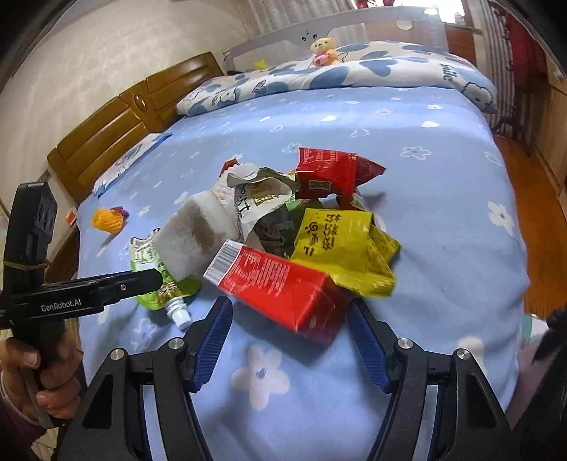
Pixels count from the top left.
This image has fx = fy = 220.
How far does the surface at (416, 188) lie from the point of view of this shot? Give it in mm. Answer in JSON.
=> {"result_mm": 190}
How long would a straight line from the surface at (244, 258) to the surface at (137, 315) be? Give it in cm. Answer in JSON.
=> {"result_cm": 17.5}
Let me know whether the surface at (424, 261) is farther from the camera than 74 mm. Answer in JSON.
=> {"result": true}
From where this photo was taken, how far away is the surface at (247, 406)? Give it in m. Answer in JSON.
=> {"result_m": 0.108}
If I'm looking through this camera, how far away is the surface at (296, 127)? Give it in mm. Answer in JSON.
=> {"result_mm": 462}
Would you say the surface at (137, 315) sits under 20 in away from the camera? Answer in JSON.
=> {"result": true}
